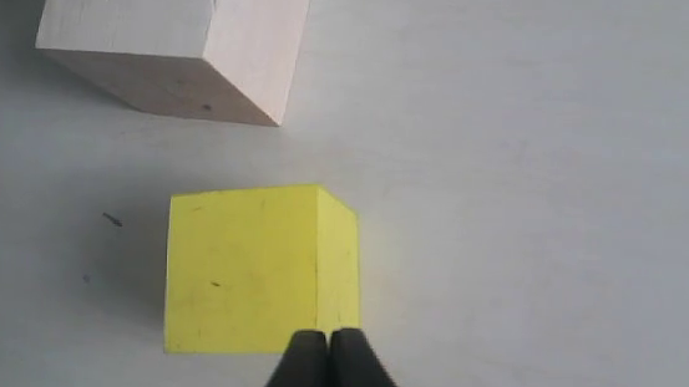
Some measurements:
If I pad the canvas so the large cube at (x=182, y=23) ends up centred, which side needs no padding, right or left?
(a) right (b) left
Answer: a
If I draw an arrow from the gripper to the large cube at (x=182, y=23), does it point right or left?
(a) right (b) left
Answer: b
